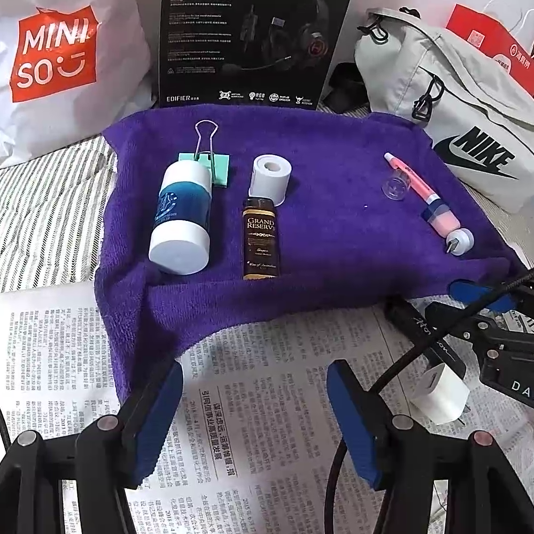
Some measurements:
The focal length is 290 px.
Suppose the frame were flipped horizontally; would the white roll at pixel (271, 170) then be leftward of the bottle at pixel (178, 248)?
Yes
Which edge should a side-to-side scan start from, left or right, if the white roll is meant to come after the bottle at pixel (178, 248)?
Left
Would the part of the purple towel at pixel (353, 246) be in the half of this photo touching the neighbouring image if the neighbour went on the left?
No
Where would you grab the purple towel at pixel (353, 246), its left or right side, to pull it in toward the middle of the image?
Left
